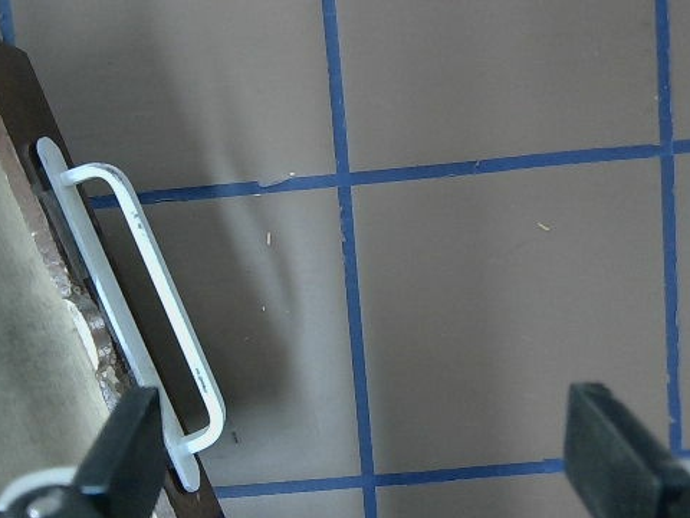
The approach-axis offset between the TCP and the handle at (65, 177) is 7.7 inches.
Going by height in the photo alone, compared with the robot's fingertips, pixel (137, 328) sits higher.
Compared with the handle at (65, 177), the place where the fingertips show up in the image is lower.
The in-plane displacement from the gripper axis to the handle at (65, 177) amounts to 5.7 inches left and 1.2 inches up.
